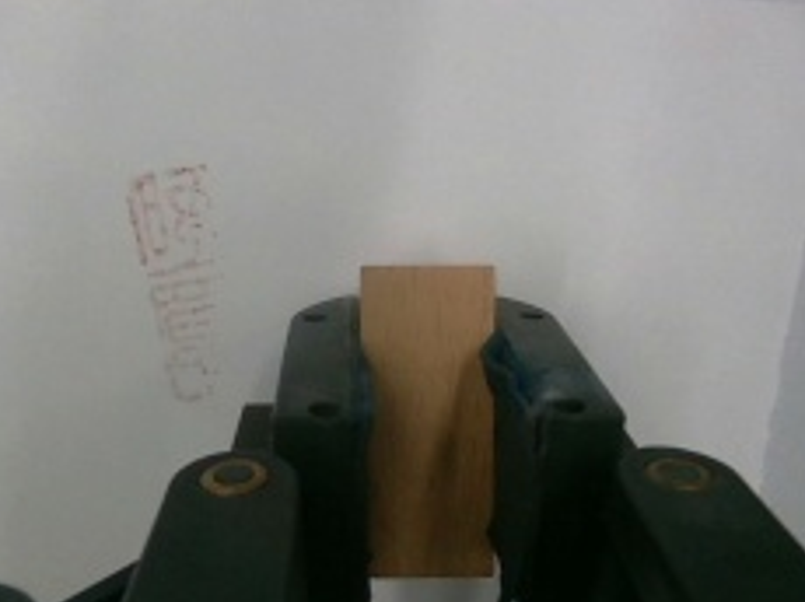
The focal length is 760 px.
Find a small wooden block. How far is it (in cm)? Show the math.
Location: (425, 323)
Edges: (428, 267), (428, 575)
Apparent span = 575 - 267 = 308 px
True span ≈ 3.9 cm
Distance from the camera = focal length · true span / apparent span = 760 · 3.9 / 308 = 9.6 cm
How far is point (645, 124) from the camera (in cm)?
10.2
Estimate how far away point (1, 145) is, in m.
0.10
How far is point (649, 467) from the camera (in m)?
0.08
